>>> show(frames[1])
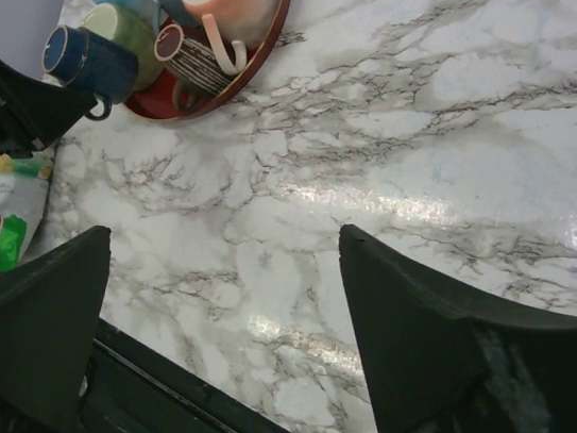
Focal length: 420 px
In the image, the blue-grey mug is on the left.
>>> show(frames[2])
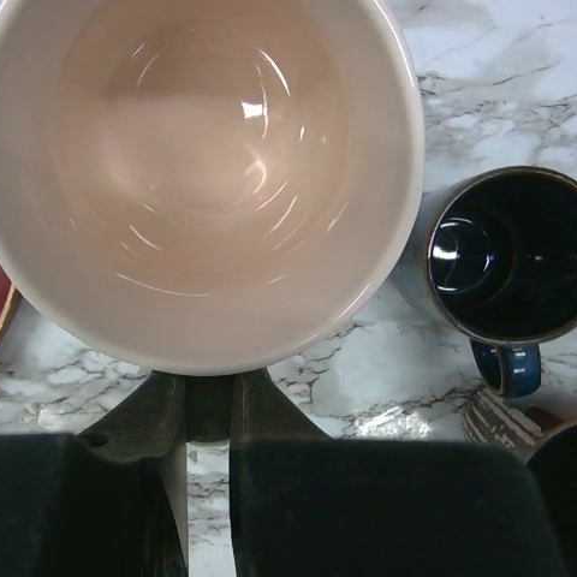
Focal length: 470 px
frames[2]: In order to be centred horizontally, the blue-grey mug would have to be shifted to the left.
